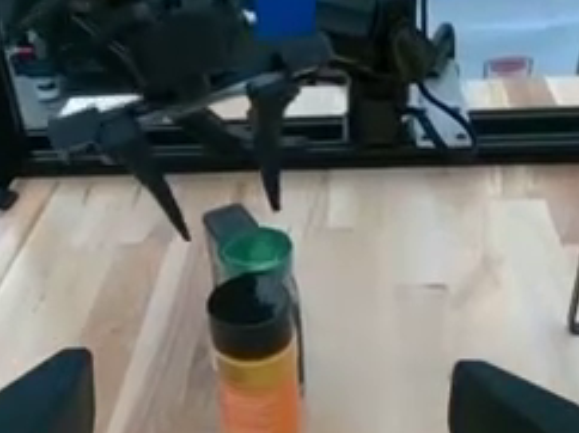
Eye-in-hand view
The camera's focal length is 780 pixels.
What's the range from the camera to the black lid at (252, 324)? About 39.2 centimeters.
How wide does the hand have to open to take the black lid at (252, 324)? About 4.2 centimeters.
